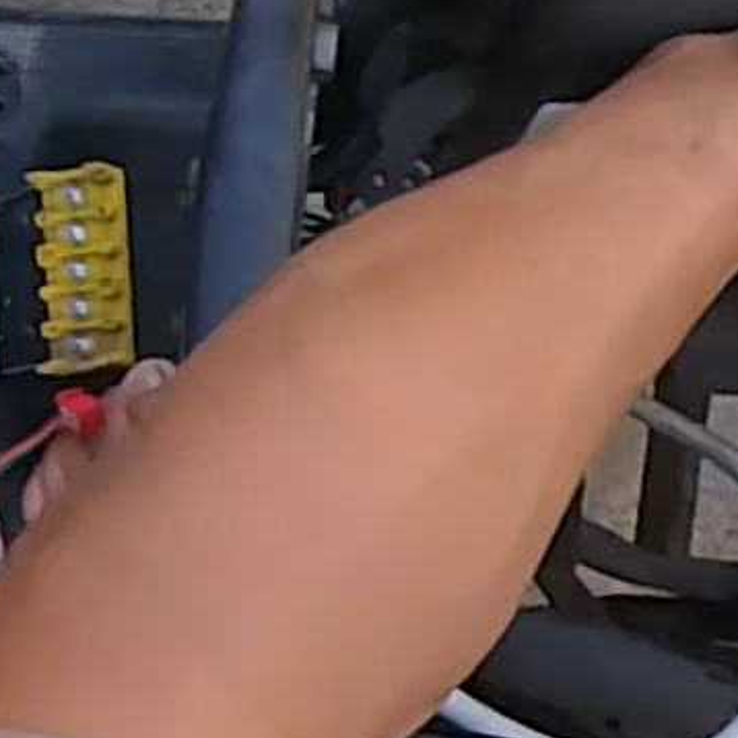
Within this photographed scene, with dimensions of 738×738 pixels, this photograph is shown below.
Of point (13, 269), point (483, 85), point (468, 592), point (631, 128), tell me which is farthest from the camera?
point (13, 269)

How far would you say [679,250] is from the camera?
11.20 inches

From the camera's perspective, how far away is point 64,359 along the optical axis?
562mm

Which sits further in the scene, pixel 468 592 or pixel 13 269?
pixel 13 269

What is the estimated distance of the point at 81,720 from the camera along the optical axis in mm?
182

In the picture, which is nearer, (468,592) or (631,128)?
(468,592)

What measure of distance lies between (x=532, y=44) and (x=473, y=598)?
0.964 ft

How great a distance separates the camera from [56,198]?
0.568m

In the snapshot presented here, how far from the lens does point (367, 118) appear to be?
484 millimetres

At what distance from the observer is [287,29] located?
13.32 inches

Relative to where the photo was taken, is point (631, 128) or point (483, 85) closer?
point (631, 128)

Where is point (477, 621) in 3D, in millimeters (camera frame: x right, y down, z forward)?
(20, 46, 249)

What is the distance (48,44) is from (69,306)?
12.3cm

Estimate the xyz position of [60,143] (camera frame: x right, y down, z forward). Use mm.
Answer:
(-134, -98, 604)

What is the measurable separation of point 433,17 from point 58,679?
0.374 meters

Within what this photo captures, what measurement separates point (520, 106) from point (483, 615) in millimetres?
307

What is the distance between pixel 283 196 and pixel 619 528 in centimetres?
42.0

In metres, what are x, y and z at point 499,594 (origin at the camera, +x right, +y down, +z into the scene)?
(0.024, 0.042, 0.253)

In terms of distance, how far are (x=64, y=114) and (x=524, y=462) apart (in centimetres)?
41.1

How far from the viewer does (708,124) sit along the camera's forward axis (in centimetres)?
29.9

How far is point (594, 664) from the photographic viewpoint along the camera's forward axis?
16.61 inches

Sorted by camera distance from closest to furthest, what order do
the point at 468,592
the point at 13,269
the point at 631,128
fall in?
the point at 468,592 → the point at 631,128 → the point at 13,269

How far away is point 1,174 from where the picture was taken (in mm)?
604
